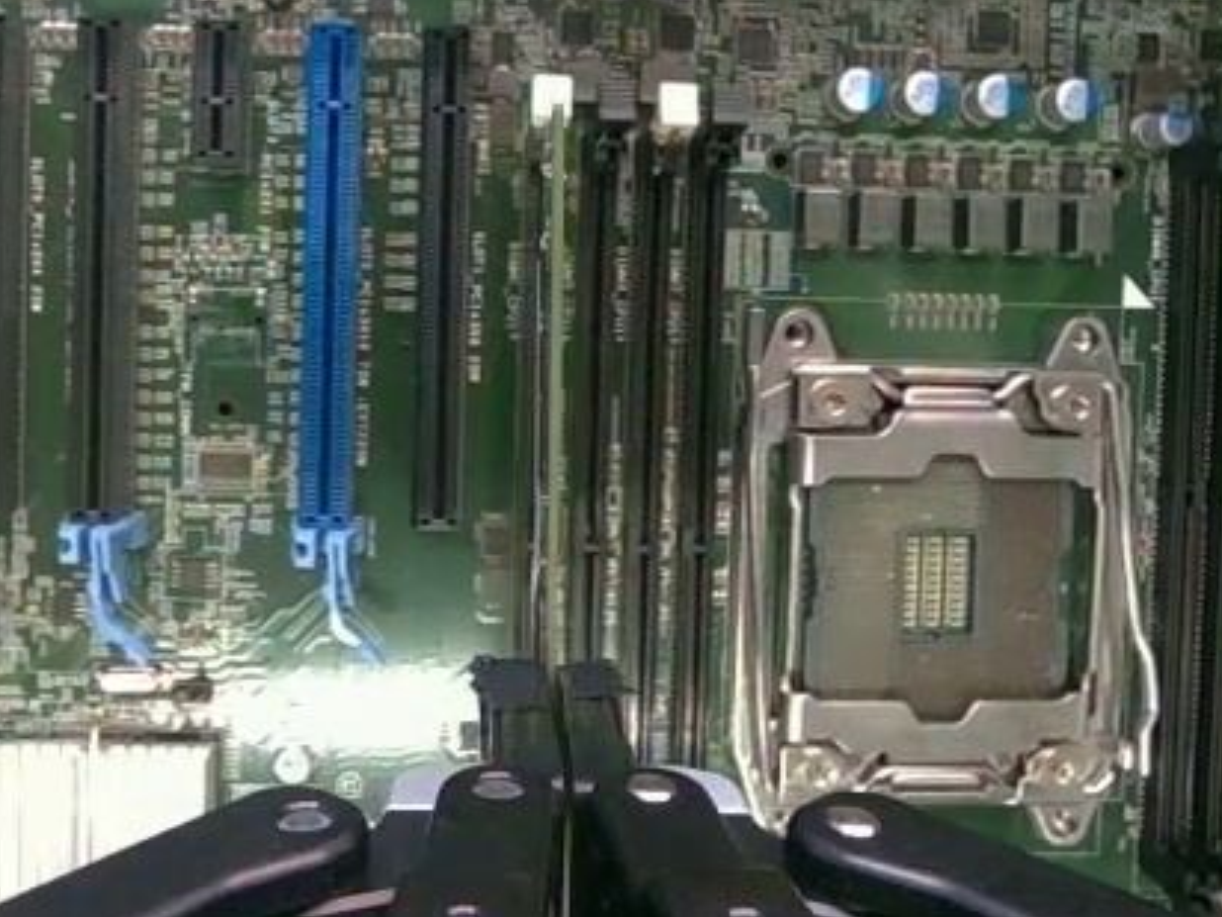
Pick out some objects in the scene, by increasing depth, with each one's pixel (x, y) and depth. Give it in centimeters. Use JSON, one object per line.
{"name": "black PCIe slot", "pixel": [108, 96], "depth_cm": 20.7}
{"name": "black RAM slot", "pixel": [220, 81], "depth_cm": 20.9}
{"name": "blue PCIe slot", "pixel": [327, 526], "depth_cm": 21.0}
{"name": "black PCIe slot", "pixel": [446, 57], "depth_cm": 21.1}
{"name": "blue silver capacitor", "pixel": [989, 99], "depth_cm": 21.6}
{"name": "blue silver capacitor", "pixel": [920, 96], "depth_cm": 21.6}
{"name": "black PCIe slot", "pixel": [656, 164], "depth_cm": 21.7}
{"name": "blue silver capacitor", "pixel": [855, 93], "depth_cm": 21.7}
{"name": "black PCIe slot", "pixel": [594, 339], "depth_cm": 22.0}
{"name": "black PCIe slot", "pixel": [704, 372], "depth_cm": 22.1}

